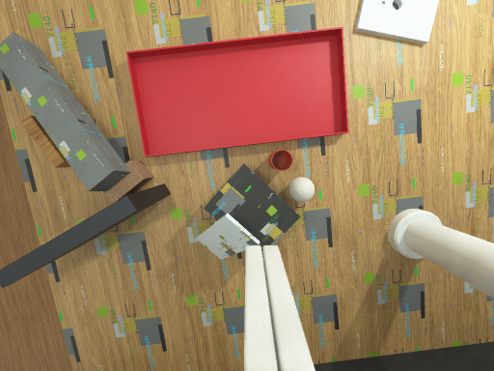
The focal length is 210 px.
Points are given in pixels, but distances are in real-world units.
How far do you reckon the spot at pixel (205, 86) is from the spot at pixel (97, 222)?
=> approximately 25.9 cm
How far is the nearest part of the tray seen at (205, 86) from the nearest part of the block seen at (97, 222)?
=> approximately 4.9 cm
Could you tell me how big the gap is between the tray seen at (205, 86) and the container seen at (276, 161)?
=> approximately 1.5 cm
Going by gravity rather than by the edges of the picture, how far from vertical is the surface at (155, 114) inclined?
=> approximately 90°
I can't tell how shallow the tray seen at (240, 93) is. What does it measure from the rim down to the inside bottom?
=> approximately 1.7 cm
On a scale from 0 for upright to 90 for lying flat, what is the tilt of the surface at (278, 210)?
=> approximately 90°
